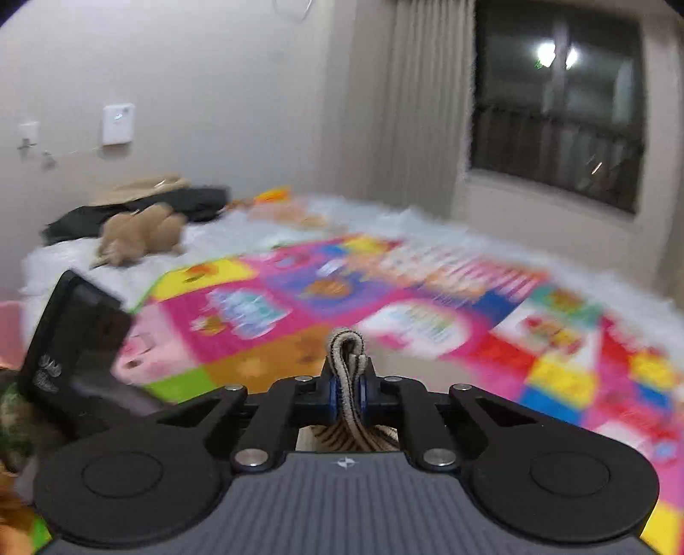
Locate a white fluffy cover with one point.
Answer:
(385, 222)

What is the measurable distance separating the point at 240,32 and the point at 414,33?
53.41 inches

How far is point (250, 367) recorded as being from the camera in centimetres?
36.2

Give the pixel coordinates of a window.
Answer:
(556, 111)

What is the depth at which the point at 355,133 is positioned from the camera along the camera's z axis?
2008 mm

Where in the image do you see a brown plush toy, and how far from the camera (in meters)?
(141, 235), 0.620 meters

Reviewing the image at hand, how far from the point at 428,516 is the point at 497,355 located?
0.44m

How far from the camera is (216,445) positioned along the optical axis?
6.2cm

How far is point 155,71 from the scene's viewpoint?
90.9 centimetres

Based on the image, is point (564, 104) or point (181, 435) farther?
point (564, 104)

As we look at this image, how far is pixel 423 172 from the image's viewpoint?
208.2 centimetres

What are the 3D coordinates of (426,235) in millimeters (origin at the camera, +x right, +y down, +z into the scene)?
(291, -190, 1097)

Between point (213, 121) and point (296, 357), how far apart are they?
1335 millimetres

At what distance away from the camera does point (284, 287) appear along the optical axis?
579 mm

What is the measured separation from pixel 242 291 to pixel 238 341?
147mm

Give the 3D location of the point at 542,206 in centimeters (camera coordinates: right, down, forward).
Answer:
(130.3, -54.4, 175.9)

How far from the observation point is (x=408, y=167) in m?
2.13

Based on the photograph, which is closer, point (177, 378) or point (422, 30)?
point (177, 378)

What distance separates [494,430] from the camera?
0.204 feet

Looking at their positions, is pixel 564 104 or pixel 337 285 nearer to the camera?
pixel 337 285
